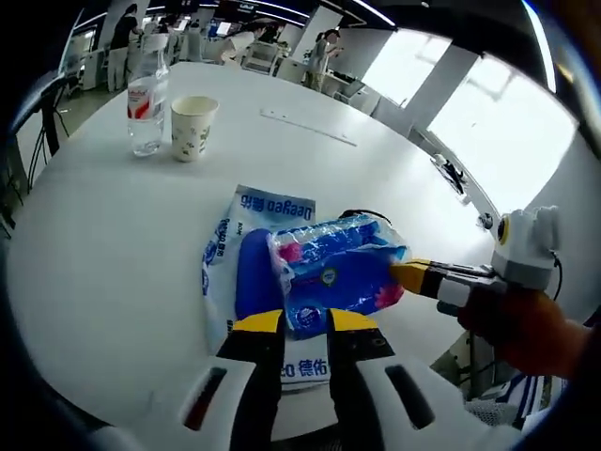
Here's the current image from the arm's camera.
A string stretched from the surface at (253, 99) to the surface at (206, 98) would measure 0.319 m.
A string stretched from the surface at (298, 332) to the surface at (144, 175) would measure 0.264 m.
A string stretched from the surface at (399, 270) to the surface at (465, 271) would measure 0.078 m.
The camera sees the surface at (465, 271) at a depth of 0.155 m.
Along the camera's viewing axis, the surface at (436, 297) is 0.145 m out.
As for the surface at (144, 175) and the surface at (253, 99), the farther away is the surface at (253, 99).
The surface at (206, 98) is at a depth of 0.215 m.
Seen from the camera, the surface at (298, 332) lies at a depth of 0.156 m.
